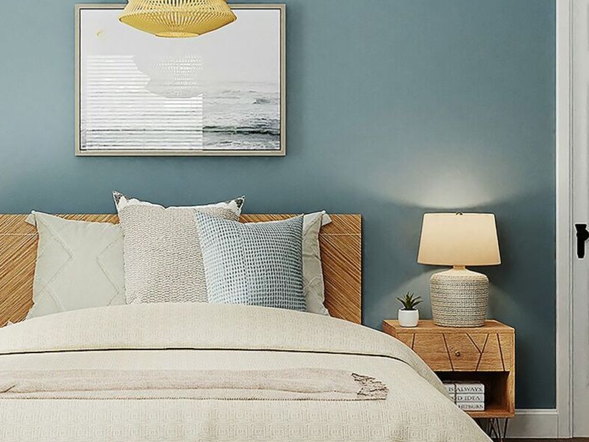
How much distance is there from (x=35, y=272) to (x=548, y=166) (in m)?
2.55

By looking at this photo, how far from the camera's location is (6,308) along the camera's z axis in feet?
15.3

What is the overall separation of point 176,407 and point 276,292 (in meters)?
1.49

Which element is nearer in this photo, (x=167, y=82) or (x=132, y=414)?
(x=132, y=414)

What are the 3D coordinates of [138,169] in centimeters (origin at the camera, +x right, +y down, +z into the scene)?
(-76, -25, 483)

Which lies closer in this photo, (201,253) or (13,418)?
(13,418)

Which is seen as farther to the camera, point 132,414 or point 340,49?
point 340,49

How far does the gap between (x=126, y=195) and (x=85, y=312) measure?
1.24 meters

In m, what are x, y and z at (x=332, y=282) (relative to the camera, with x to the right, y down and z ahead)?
(0.18, 0.30, 4.86)

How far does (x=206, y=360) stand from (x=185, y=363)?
0.08 metres

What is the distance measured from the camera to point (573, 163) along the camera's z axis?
5058 millimetres

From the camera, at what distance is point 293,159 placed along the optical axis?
16.1ft

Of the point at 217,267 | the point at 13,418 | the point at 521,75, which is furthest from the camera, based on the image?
the point at 521,75

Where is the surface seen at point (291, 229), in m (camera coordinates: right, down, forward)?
(-0.02, 0.04, 4.45)

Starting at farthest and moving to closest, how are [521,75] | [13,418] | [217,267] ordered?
[521,75] > [217,267] > [13,418]

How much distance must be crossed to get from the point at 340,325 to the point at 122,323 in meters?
0.80

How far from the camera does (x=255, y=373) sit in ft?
10.3

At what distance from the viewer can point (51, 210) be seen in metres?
4.78

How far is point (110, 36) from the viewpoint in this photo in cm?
475

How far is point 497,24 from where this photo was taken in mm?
5019

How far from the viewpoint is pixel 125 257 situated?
448 centimetres

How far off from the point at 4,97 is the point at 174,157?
0.88 meters

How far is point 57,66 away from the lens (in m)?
4.76
